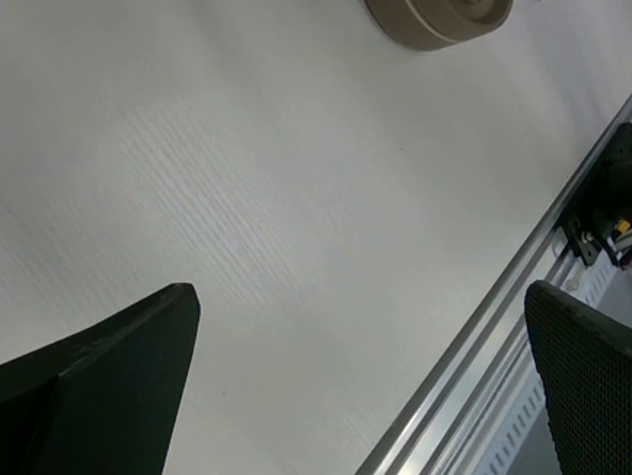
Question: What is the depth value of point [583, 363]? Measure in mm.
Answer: 108 millimeters

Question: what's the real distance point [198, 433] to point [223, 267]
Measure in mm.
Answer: 95 millimeters

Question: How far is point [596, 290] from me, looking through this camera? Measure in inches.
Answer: 24.0 inches

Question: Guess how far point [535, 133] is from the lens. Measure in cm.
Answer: 54.8 centimeters

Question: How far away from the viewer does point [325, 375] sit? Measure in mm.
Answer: 386 millimeters

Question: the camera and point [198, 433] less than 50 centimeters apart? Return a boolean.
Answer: true

